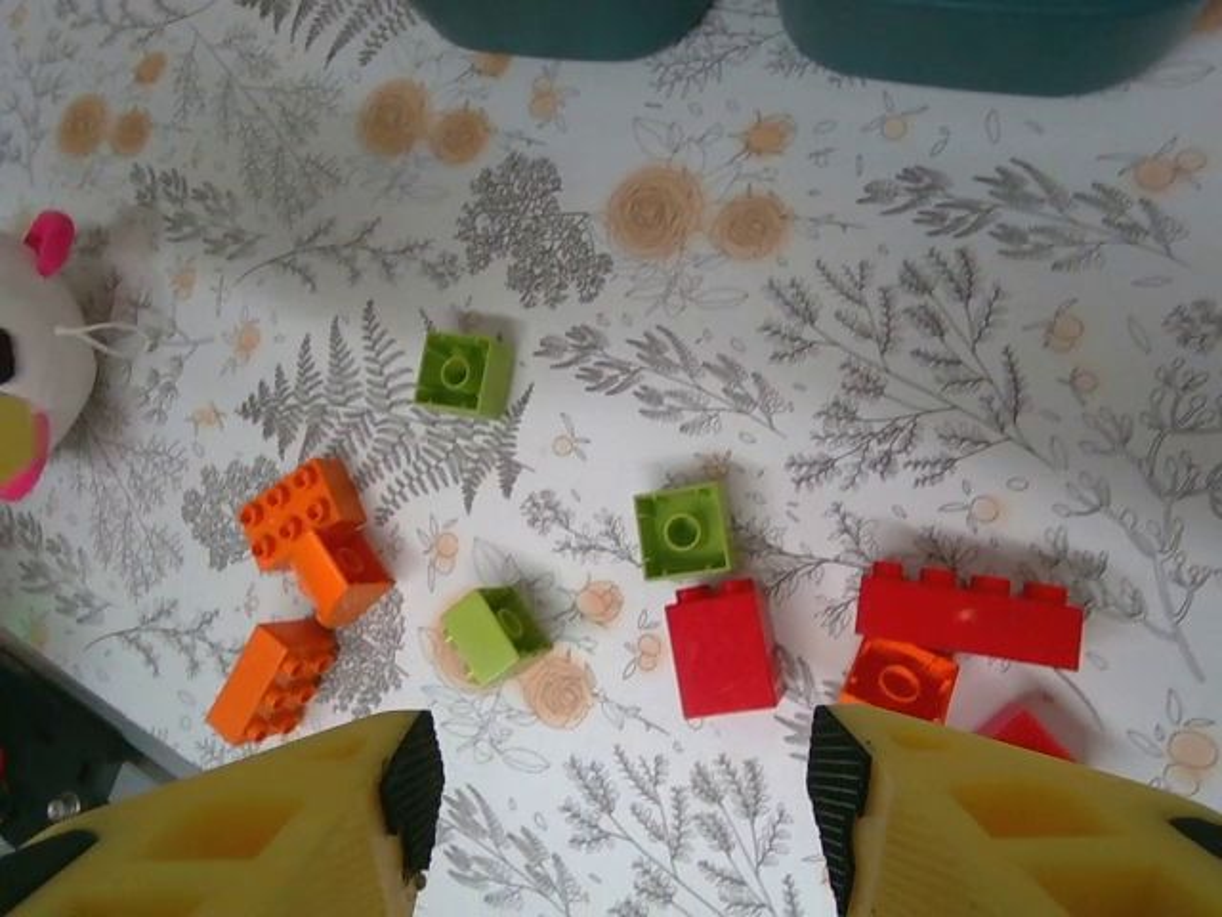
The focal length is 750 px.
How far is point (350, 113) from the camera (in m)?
0.369
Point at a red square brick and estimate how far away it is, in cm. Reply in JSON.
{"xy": [720, 652], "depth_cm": 24.8}
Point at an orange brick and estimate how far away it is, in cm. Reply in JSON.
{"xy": [898, 677], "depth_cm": 24.3}
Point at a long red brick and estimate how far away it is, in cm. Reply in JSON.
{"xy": [969, 616], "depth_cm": 22.6}
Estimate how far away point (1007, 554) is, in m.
0.254
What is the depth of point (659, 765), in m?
0.280
